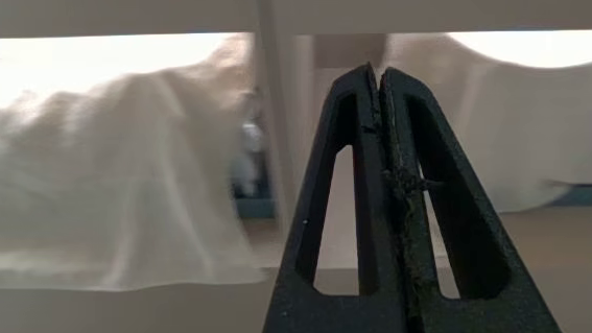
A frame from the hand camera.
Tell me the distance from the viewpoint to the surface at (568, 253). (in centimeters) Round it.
Approximately 84 centimeters.
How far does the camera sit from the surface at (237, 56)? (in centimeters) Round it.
Approximately 78 centimeters.
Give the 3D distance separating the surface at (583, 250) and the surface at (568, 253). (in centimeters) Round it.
Approximately 2 centimeters.
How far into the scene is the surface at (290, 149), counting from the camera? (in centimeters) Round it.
Approximately 66 centimeters.
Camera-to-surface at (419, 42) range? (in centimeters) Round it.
Approximately 77 centimeters.
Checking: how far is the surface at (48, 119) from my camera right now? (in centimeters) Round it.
Approximately 80 centimeters.
